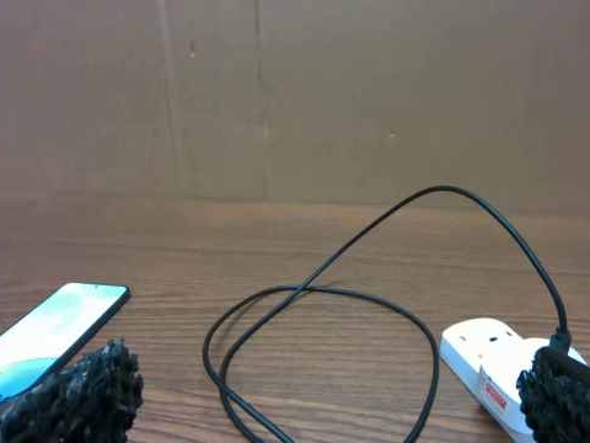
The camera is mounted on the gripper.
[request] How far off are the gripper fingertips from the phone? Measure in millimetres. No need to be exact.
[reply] About 367 millimeters from the phone.
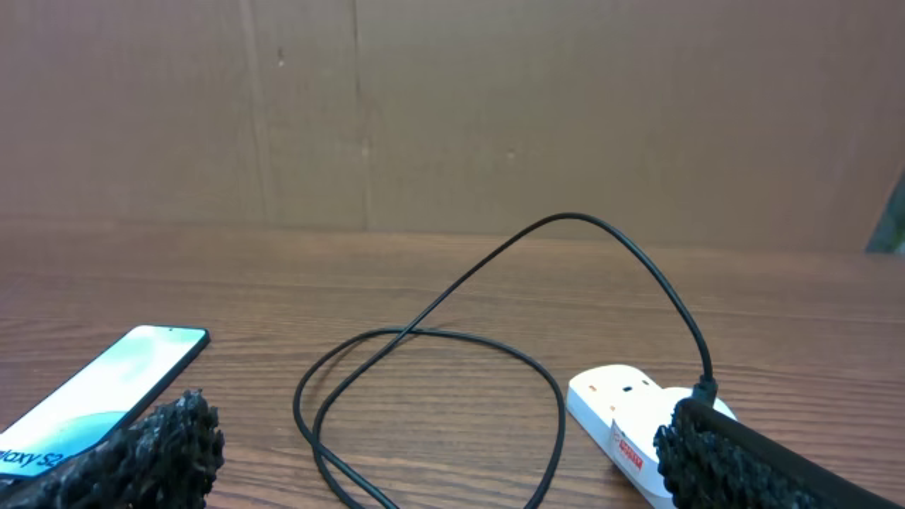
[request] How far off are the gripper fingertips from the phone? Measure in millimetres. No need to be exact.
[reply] About 366 millimeters from the phone.
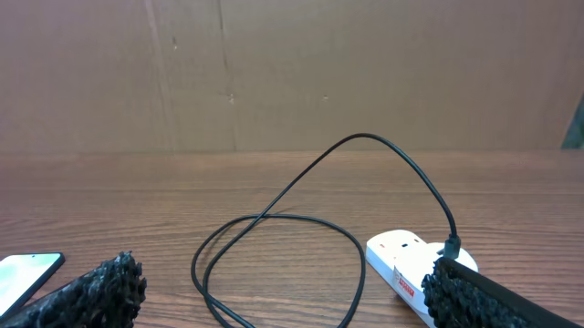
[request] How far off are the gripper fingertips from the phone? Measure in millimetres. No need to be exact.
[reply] About 404 millimeters from the phone.
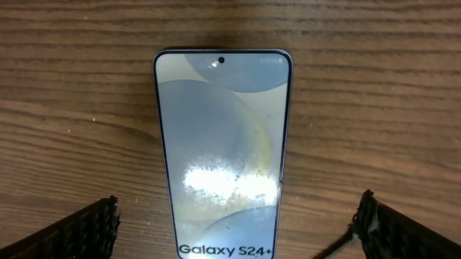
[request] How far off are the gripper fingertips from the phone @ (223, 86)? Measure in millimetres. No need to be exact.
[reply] About 66 millimeters from the phone.
